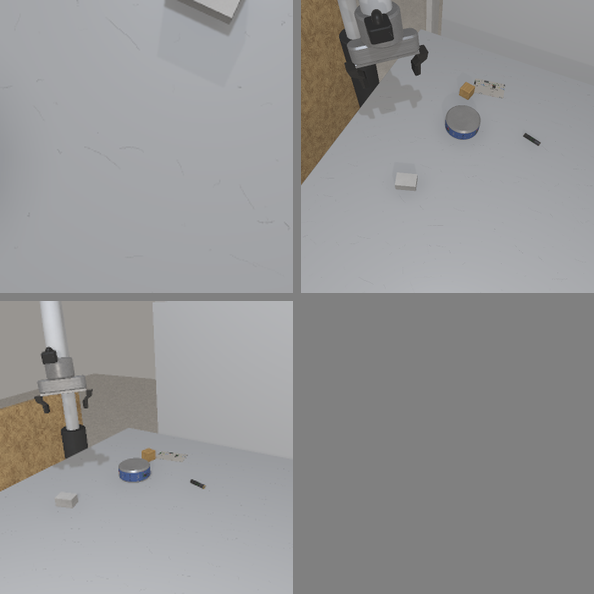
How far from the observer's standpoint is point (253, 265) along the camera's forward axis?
0.317 metres

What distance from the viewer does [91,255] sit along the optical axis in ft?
1.075

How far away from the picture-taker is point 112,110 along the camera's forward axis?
12.60 inches

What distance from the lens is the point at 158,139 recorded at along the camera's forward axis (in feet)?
1.043

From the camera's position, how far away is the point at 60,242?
0.329 metres

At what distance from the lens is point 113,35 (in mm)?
317

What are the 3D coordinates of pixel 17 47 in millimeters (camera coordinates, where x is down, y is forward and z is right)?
(-63, 324, -81)

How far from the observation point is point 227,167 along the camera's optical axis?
315 mm

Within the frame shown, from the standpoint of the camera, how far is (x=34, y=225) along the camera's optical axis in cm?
33.0

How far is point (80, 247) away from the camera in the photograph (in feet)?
1.076
